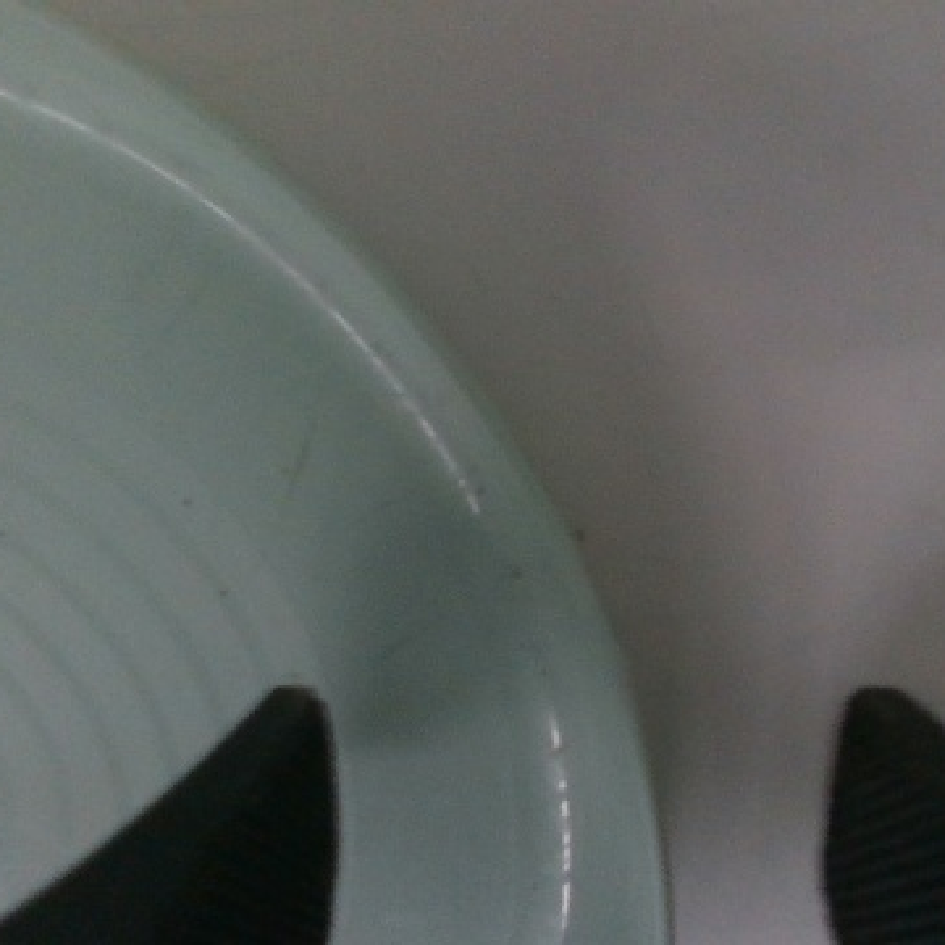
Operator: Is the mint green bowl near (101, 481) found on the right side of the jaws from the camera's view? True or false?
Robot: false
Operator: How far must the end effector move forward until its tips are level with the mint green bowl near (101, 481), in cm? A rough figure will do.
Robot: 2
